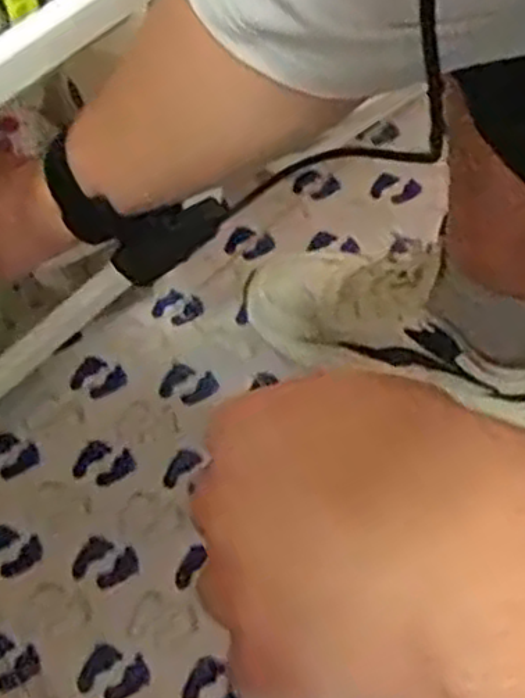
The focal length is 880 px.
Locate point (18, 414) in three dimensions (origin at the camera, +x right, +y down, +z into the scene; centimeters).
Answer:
(-21.2, 5.6, 76.9)

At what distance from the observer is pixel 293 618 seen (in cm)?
23.6

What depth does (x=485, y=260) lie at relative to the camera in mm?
629

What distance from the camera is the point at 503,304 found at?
0.710m

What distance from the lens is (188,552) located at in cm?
72.8

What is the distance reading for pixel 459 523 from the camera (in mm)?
204

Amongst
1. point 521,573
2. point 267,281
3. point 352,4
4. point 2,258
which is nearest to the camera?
point 521,573

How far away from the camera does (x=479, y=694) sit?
197 mm

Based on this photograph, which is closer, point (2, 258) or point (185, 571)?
point (2, 258)

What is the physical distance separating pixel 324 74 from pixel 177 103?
3.88 inches

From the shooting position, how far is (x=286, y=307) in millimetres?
766

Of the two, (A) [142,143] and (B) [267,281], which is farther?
(B) [267,281]

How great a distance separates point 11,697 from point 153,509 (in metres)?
0.169

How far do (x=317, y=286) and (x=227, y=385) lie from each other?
0.394ft

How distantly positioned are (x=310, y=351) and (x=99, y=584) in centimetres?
25.1

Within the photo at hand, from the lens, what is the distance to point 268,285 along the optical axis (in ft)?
2.550

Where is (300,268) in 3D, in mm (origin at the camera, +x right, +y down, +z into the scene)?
(33, -73, 796)

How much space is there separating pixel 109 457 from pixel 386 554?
57.6cm

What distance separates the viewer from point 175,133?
0.437m

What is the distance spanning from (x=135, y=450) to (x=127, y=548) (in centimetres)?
8.1

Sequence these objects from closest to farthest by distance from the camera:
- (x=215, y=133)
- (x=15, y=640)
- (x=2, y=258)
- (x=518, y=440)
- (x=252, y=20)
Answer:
(x=518, y=440), (x=252, y=20), (x=215, y=133), (x=2, y=258), (x=15, y=640)

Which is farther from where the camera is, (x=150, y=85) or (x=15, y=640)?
(x=15, y=640)

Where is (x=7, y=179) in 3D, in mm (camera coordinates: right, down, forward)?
(-163, -107, 544)
